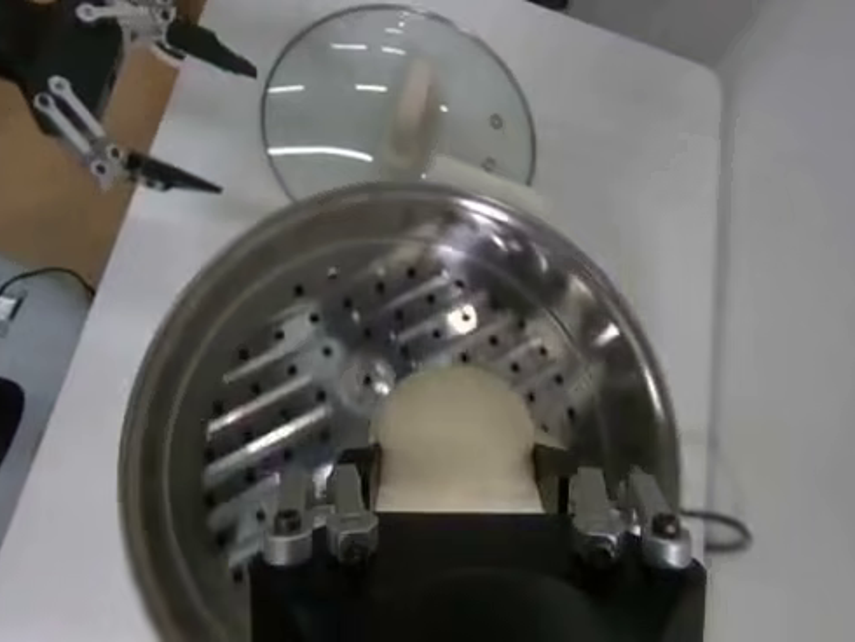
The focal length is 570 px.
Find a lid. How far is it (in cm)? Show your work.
Pixel: (356, 128)
Edges: (262, 107), (518, 89)
Apparent size = √((518 - 262)² + (107 - 89)²) = 257 px
Actual size ≈ 26.9 cm
Distance = focal length × actual size / apparent size = 570 × 26.9 / 257 = 59.7 cm
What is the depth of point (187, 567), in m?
0.296
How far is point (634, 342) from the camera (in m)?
0.329
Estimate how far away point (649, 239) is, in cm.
60.9
